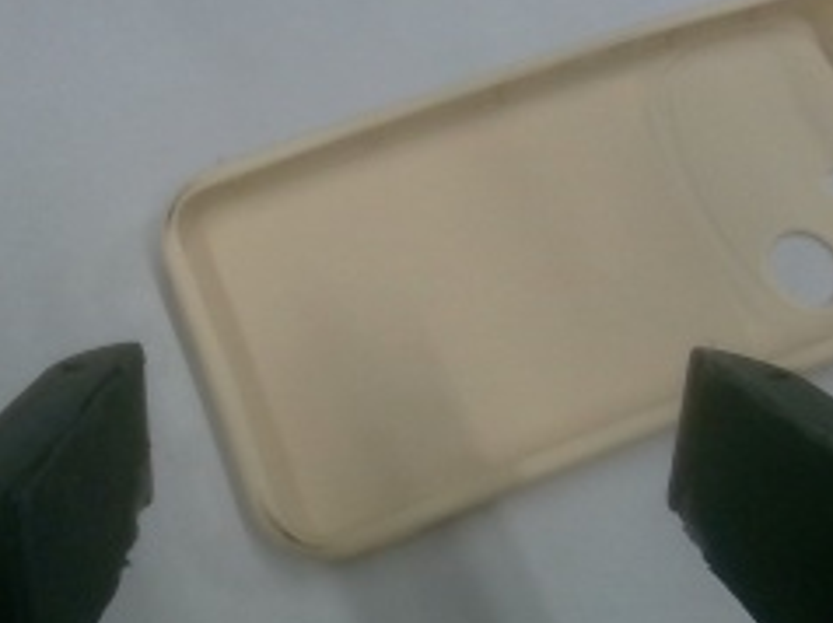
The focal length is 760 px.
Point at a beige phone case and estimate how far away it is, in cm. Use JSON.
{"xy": [460, 274], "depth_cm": 16.3}
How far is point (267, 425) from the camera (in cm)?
15.3
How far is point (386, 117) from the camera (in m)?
0.17
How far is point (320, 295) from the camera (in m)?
0.16
